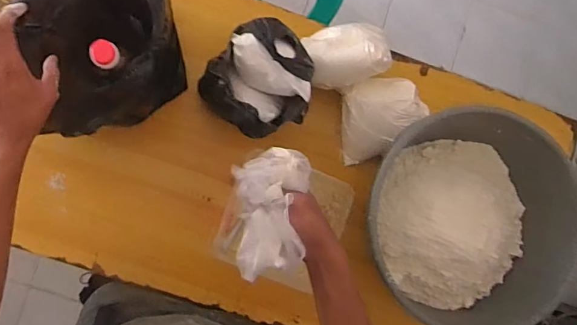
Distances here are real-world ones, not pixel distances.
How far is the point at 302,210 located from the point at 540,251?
1.842 feet

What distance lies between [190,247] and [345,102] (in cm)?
40.3

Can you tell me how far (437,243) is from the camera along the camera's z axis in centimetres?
78.2

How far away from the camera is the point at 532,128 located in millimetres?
781

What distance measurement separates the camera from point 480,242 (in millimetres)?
797

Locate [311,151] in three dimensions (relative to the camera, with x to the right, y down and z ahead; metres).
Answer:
(0.046, -0.022, 0.932)

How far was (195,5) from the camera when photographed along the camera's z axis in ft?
2.838

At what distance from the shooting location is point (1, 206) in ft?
1.560

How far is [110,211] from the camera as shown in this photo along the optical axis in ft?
2.642

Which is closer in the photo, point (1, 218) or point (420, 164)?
point (1, 218)

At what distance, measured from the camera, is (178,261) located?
82.5 cm

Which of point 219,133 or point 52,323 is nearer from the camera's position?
point 219,133

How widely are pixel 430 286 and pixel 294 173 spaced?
1.395ft

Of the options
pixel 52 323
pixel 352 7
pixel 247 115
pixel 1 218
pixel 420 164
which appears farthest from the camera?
pixel 352 7

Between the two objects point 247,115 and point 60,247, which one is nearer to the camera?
point 247,115

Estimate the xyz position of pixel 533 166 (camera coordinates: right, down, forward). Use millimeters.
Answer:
(428, 9, 826)

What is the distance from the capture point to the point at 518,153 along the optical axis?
2.743 ft

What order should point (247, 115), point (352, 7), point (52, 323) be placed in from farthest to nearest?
point (352, 7)
point (52, 323)
point (247, 115)

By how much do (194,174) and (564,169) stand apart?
64.0 centimetres

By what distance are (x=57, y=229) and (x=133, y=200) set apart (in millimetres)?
143

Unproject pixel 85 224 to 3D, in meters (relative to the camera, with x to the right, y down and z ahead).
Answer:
(-0.376, 0.115, 0.793)

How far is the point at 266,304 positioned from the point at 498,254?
1.425 feet

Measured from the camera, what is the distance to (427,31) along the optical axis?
1.760m
